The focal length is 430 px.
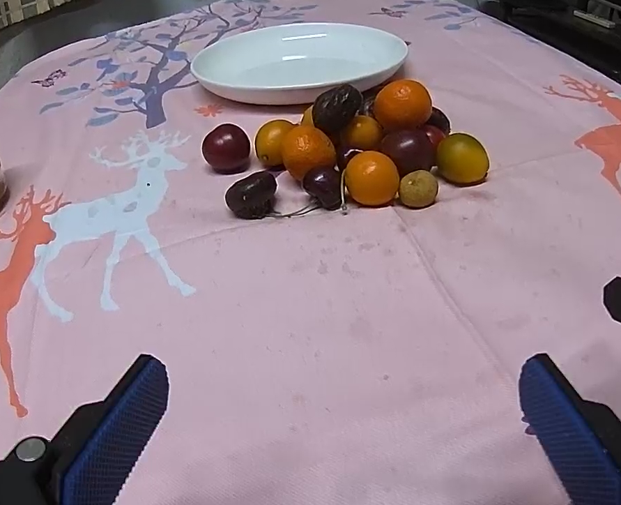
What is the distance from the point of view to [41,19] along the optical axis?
0.967m

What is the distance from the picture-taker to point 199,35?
0.639 meters

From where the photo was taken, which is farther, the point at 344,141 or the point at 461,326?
the point at 344,141

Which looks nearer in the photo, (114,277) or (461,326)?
(461,326)

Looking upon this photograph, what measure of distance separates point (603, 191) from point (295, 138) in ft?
0.812

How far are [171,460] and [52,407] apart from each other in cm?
8.4

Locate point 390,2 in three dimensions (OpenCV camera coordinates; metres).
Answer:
(0.151, -0.492, 0.732)

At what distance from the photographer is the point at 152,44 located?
0.636 m

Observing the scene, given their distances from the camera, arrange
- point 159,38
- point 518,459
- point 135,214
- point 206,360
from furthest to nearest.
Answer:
point 159,38
point 135,214
point 206,360
point 518,459

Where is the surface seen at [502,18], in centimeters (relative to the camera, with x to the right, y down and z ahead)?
(67.2, -83.6, 125.6)

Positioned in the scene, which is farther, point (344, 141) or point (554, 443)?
point (344, 141)

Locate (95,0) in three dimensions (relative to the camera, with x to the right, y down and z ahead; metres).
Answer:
(-0.657, -0.736, 0.998)

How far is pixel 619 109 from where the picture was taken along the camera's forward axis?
0.380m

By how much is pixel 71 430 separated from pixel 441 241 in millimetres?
234

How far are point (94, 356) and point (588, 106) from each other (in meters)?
0.516

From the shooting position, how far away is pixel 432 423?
0.581ft

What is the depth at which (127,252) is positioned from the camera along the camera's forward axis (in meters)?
0.282

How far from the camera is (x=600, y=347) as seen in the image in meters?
0.189

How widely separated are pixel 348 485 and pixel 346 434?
0.080ft

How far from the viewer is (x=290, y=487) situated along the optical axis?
16.3 cm

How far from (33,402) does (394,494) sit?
7.89 inches

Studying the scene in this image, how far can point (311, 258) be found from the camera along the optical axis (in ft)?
0.862

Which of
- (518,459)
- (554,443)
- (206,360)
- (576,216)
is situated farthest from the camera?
(576,216)
